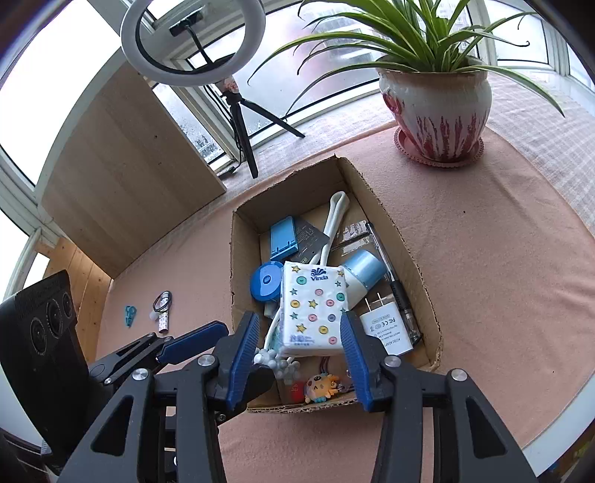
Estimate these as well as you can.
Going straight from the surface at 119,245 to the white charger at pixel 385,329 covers 70.6 centimetres.
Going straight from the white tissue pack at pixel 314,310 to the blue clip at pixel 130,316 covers 49.1 centimetres.
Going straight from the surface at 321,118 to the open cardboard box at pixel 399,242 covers 44.6 centimetres.
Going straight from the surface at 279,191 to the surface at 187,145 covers 27.0 centimetres.
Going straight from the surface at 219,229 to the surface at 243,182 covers 12.8 centimetres.
